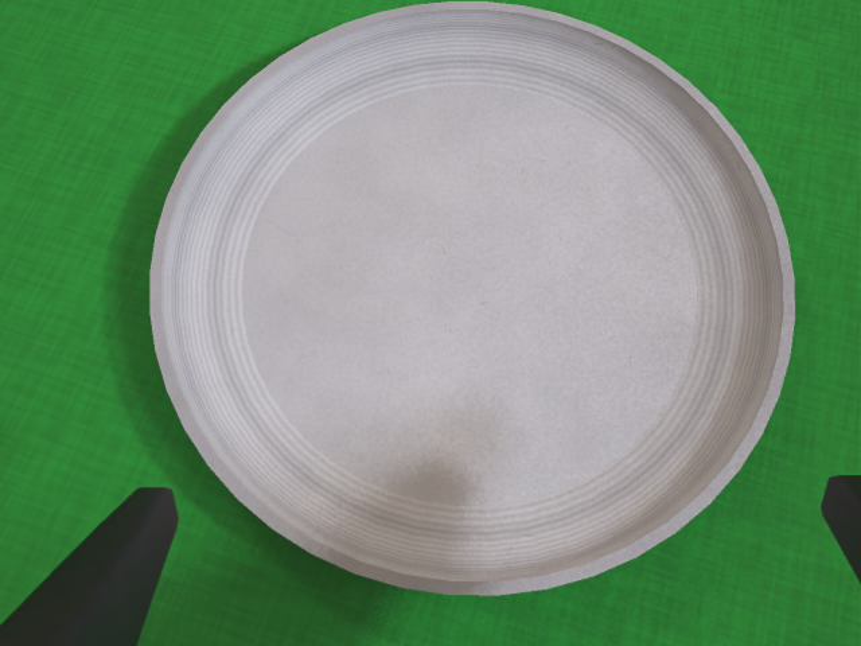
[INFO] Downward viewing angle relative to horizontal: 70°
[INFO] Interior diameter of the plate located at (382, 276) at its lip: 15.9cm
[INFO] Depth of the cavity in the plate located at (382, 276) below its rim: 1.2cm
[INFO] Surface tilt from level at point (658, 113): 29°
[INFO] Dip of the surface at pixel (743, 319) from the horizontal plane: 27°
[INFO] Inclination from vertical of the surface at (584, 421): 90°
